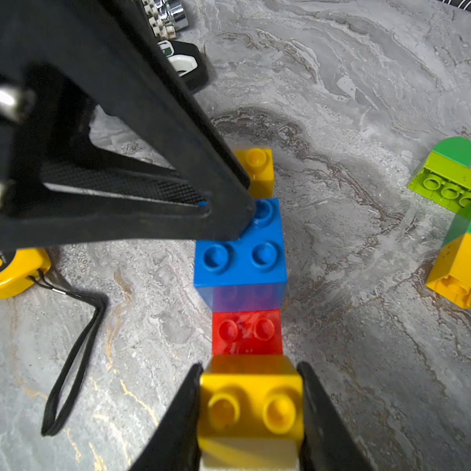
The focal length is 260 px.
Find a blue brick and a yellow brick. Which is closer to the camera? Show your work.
Blue brick: at (241, 269), depth: about 8.8 cm
Yellow brick: at (466, 277), depth: about 19.0 cm
Comparison: 8.8 < 19.0
Answer: blue brick
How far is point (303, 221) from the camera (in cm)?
24.7
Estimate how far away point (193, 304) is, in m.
0.220
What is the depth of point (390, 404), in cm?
18.8
